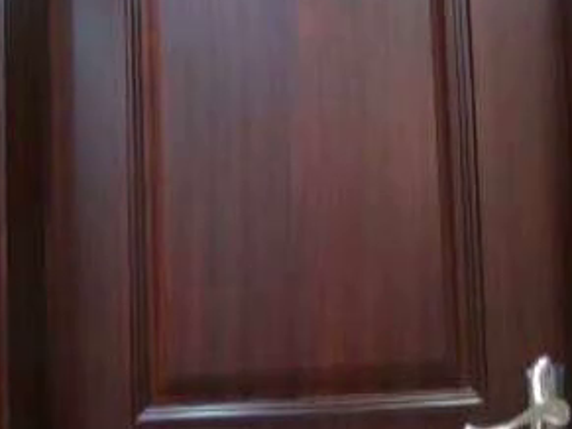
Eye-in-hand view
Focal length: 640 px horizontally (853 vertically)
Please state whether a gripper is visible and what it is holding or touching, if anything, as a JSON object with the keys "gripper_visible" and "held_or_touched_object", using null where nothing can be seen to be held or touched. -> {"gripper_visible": false, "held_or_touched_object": null}
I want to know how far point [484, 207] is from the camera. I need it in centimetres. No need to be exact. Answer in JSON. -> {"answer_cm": 80}
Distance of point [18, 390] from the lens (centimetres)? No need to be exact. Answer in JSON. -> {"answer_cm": 78}
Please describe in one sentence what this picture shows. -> The picture shows a close view of a dark reddish-brown panelled door with a silver-coloured metal handle partly visible in the lower right corner.
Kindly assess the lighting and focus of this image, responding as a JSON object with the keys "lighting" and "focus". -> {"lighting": "dim, with soft reflections on the glossy surface", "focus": "soft and slightly blurry"}
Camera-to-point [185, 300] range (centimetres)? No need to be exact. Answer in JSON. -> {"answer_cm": 84}
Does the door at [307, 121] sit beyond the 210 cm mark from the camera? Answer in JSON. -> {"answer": false}
